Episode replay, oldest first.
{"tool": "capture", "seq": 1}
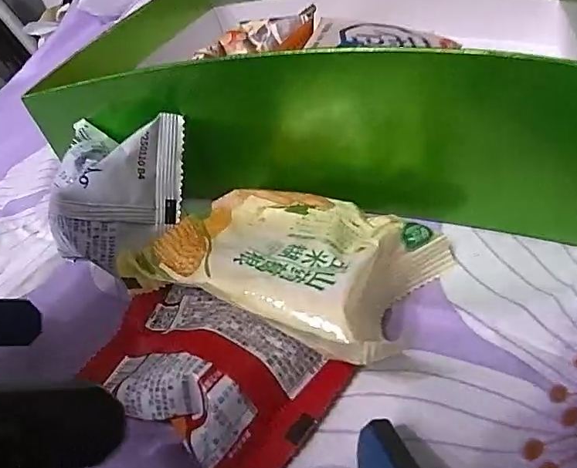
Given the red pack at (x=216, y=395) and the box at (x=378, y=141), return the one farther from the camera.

box

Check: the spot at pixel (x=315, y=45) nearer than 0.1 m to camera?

No

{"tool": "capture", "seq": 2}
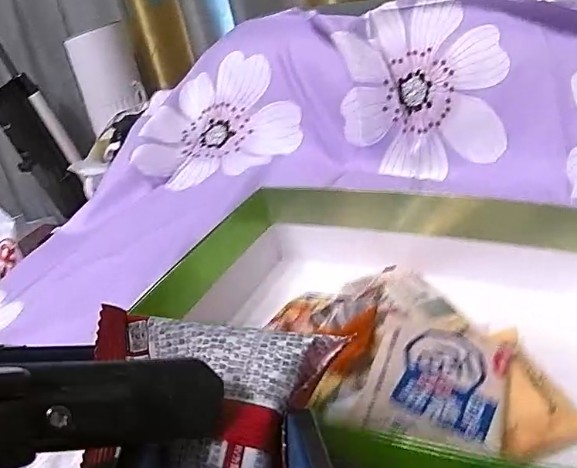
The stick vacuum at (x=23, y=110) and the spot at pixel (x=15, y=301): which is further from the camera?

stick vacuum at (x=23, y=110)

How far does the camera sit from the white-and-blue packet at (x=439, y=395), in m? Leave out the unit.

0.191

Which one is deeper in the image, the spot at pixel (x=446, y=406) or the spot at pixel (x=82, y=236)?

spot at pixel (x=82, y=236)

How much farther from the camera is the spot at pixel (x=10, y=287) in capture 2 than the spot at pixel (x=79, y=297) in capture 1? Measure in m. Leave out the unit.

0.257

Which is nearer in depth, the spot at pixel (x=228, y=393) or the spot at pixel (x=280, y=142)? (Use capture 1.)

spot at pixel (x=228, y=393)

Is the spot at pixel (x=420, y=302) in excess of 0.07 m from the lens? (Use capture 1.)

Yes

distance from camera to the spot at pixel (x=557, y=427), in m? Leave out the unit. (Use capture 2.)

0.184

